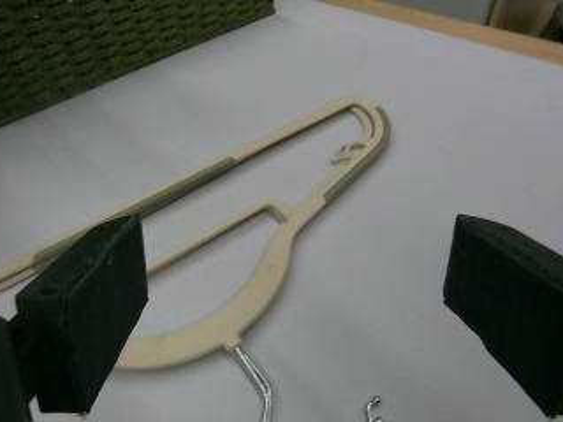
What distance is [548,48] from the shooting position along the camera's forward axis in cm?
42.5

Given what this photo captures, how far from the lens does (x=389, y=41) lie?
42.9 centimetres

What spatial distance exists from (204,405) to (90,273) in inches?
5.17

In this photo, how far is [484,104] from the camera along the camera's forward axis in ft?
1.085

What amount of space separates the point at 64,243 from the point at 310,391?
18.4cm

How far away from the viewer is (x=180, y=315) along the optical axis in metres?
0.209

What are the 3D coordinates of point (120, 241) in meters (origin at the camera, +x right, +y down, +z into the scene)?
(-0.036, 0.007, 0.083)

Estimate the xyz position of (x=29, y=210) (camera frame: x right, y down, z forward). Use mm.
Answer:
(-188, -1, 273)

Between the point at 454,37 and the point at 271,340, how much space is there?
0.392 meters

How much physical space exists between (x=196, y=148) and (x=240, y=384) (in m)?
0.195

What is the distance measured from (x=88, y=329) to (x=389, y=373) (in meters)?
0.153

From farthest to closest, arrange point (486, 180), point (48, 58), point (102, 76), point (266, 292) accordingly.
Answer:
point (102, 76)
point (48, 58)
point (486, 180)
point (266, 292)

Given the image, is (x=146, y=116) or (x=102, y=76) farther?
(x=102, y=76)

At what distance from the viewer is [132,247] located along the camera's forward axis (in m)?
0.090

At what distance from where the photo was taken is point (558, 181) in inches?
10.35

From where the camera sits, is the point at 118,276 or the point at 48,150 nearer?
the point at 118,276

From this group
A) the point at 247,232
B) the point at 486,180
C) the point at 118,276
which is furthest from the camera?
the point at 486,180

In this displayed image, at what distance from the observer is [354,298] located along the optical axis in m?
0.211

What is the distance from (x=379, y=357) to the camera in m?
0.188

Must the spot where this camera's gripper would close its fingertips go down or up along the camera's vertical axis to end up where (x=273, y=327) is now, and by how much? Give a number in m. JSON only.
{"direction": "down", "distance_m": 0.055}

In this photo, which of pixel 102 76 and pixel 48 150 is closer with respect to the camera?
pixel 48 150

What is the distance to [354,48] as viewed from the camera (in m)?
0.422

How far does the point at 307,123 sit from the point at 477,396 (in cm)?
22.5

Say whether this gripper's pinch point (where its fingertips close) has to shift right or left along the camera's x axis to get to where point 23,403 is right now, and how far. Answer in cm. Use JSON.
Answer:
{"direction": "left", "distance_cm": 3.6}

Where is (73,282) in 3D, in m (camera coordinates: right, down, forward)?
(-0.037, 0.013, 0.066)

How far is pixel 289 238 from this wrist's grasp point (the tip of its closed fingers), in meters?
0.125

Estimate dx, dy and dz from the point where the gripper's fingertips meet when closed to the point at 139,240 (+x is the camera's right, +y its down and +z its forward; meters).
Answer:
(-0.038, 0.001, -0.018)
